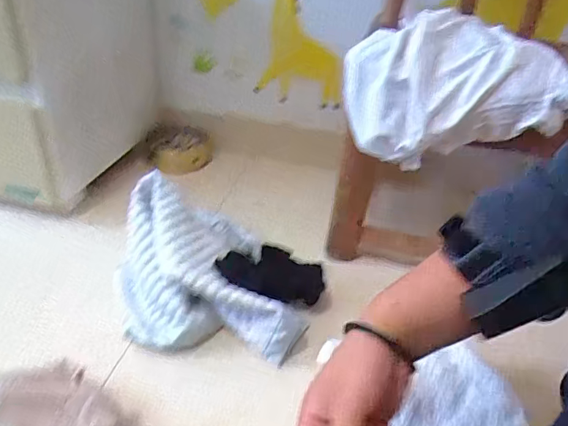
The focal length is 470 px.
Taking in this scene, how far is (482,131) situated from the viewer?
0.599 meters

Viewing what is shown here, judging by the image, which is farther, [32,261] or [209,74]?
[209,74]

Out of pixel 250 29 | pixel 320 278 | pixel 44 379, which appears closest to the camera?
pixel 44 379

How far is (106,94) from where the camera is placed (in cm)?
108.9

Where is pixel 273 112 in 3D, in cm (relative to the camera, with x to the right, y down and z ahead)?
(-2.5, -23.9, 110.8)

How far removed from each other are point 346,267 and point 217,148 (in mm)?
575

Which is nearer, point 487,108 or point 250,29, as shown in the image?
point 487,108

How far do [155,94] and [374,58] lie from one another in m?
0.659

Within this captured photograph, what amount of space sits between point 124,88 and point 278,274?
64.5 centimetres

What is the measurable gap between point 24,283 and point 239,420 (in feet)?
1.644

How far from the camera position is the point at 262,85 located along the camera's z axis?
1064 millimetres

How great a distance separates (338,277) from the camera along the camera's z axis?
77.6 centimetres

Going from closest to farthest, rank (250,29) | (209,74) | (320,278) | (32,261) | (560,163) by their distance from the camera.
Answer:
1. (560,163)
2. (320,278)
3. (32,261)
4. (250,29)
5. (209,74)

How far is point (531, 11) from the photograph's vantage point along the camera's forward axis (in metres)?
0.972

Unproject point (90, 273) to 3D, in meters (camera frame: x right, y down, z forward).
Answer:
(-0.362, 0.114, 0.871)

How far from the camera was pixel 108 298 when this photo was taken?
2.831 ft

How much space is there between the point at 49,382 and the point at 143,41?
2.580ft

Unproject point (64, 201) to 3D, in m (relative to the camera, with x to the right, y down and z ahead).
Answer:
(-0.393, -0.020, 0.836)

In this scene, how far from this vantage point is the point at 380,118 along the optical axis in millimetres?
609

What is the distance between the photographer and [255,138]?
1.184 meters

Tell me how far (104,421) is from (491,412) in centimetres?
40.4

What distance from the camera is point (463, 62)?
577mm

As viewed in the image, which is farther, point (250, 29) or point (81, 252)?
point (250, 29)
